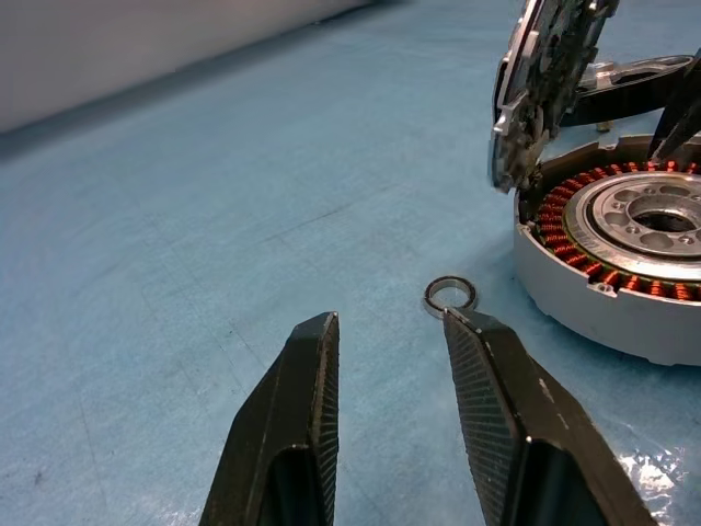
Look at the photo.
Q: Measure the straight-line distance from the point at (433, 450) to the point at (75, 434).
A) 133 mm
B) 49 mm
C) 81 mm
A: A
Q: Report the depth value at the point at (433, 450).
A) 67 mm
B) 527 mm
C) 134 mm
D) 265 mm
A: C
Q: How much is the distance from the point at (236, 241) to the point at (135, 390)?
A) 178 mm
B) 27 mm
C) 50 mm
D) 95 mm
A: D
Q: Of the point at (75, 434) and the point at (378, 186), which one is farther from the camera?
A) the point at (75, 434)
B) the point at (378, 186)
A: B
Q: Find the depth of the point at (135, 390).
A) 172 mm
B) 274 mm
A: A
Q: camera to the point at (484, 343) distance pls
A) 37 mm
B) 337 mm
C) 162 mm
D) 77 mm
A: D
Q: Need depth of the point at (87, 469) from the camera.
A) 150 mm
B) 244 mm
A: A
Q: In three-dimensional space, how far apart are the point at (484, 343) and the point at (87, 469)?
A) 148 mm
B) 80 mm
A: A
